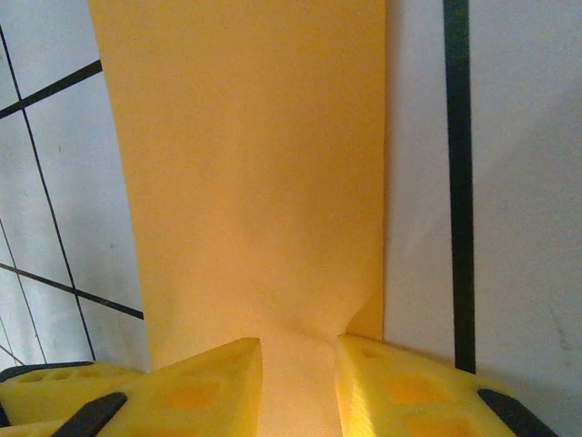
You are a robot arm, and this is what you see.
pixel (x=174, y=135) depth estimate ... 11.1 cm
the paper at (x=245, y=164) vs pixel (x=527, y=91) closest ... pixel (x=527, y=91)
true distance pixel (x=165, y=68) to the paper at (x=245, y=164) ... 4.0 cm
pixel (x=163, y=211) depth estimate ... 12.5 cm
nearer of pixel (x=317, y=318) and pixel (x=226, y=365) ... pixel (x=226, y=365)
nearest to cam (pixel (x=165, y=68)|pixel (x=535, y=56)) ... pixel (x=535, y=56)
